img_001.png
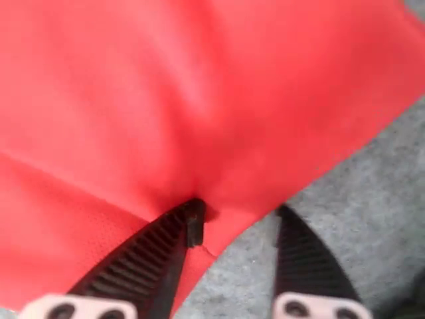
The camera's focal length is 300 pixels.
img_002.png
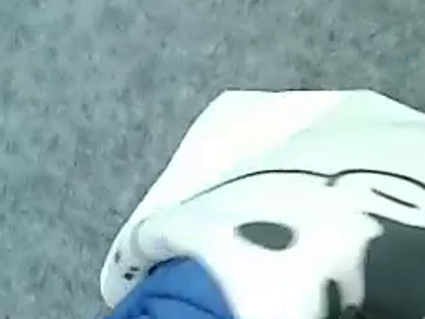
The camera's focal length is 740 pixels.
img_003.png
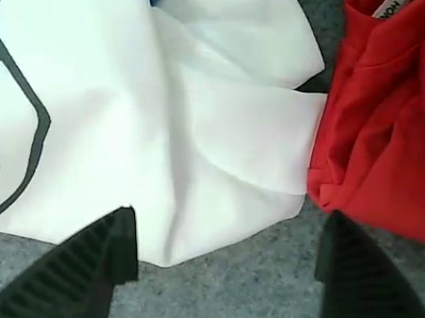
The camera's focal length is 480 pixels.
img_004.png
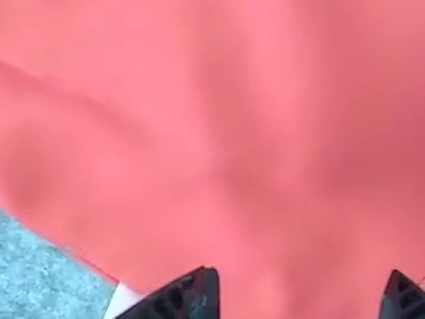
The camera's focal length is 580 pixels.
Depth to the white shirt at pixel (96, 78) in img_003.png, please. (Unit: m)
0.155

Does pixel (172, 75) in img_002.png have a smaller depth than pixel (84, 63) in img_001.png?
No

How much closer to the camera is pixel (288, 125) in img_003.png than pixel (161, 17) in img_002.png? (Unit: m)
0.083

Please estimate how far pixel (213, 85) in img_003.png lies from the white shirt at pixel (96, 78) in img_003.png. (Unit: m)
0.051

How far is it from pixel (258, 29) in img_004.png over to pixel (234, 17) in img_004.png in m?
0.007

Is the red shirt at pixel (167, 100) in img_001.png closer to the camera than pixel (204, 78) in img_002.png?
Yes

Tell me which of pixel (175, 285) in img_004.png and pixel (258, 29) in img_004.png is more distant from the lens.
pixel (258, 29) in img_004.png

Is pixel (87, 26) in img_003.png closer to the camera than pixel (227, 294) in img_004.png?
Yes

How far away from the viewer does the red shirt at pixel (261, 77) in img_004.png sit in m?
0.158

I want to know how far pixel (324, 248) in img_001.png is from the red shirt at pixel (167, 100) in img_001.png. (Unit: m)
0.073

